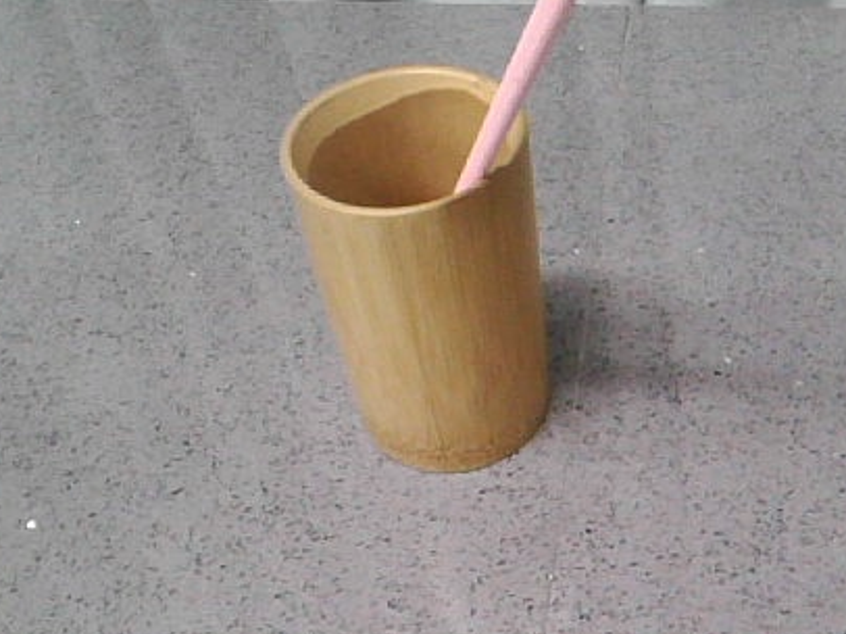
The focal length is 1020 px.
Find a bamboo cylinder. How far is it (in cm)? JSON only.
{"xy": [428, 272], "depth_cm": 32.3}
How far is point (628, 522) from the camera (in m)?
0.39
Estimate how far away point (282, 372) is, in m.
0.45
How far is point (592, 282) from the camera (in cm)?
47.7
